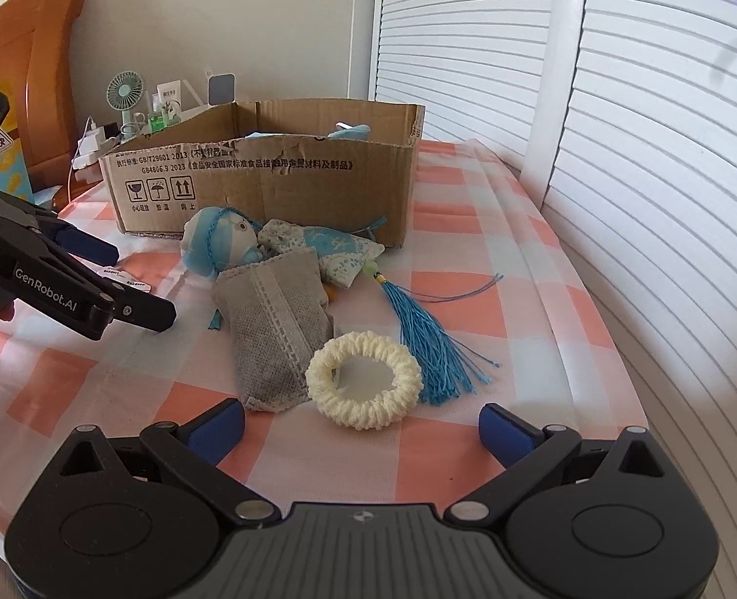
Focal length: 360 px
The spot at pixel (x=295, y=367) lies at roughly 158 millimeters from the camera.
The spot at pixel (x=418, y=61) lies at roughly 683 millimeters from the camera.
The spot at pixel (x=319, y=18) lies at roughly 816 millimeters from the camera.
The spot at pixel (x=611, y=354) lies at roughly 182 millimeters from the camera.
